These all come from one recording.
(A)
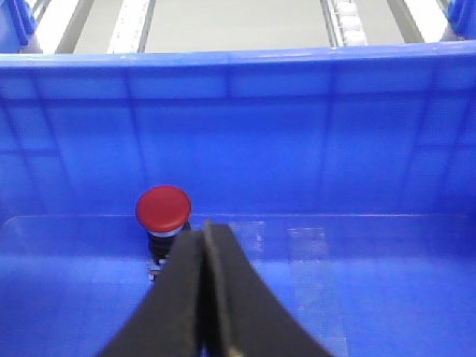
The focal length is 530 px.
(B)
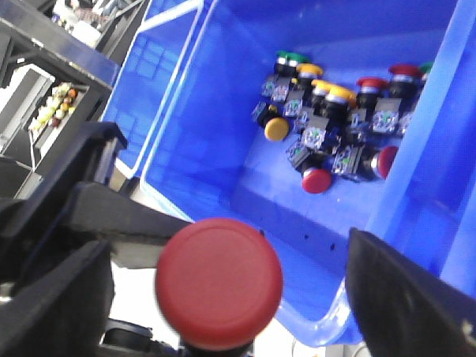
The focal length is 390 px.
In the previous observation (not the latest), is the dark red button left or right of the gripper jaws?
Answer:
left
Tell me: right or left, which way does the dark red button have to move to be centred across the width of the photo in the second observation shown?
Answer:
left
